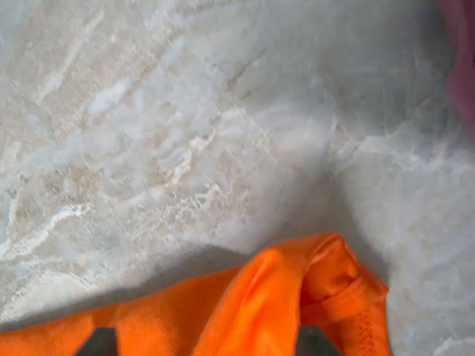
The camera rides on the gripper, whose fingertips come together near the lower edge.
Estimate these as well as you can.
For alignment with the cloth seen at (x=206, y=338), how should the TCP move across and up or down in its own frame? Right by 0.1 in; down by 2.1 in.
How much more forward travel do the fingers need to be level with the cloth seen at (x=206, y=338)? Roughly 1.6 in.
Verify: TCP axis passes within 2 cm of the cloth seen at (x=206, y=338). No
